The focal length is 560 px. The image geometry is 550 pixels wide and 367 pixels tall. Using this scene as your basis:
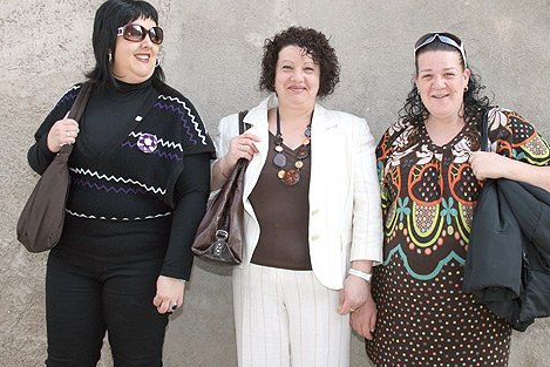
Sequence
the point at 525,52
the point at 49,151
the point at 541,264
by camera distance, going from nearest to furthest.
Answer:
the point at 541,264, the point at 49,151, the point at 525,52

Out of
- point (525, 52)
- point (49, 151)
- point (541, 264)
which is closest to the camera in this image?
point (541, 264)

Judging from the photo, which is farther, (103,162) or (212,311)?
(212,311)

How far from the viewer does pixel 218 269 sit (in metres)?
3.62

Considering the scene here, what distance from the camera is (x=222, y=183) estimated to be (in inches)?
112

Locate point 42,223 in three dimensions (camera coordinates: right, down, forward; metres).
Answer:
(-1.00, 0.17, 2.49)

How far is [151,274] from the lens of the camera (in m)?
2.62

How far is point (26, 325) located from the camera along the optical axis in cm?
369

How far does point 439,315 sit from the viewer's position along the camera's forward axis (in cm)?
237

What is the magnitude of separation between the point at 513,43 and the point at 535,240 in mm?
1594

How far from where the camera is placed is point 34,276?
12.0ft

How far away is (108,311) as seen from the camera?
2.63 m

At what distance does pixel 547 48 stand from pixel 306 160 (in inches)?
69.2

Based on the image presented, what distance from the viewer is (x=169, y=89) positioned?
9.05 feet

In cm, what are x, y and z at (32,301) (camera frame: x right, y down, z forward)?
(-154, 75, 368)

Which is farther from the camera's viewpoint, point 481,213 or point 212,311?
point 212,311

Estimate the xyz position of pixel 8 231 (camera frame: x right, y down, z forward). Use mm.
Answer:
(-1677, 300, 3656)

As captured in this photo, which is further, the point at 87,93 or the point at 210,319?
the point at 210,319

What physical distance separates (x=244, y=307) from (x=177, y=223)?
52 centimetres

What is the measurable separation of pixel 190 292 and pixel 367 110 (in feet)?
5.35

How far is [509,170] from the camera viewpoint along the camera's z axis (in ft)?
7.30

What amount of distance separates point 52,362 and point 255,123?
57.3 inches

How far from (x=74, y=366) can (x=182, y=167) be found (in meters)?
1.05
